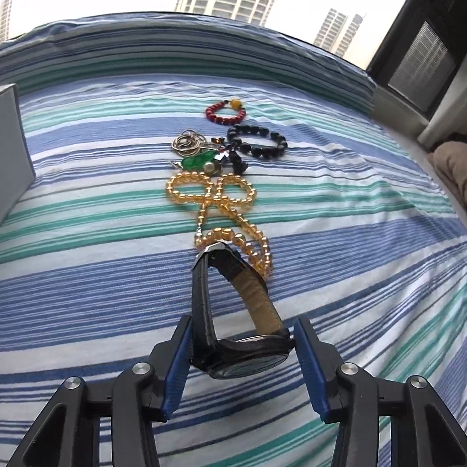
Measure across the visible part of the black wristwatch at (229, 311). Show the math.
Physical size: about 3.8 cm
Edge pixels: (193, 330), (267, 293)
Size in the image = sqrt((267 - 193)^2 + (330 - 293)^2) = 83 px
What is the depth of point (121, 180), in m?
0.183
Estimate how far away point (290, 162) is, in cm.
27.0
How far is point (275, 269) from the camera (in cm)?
18.1
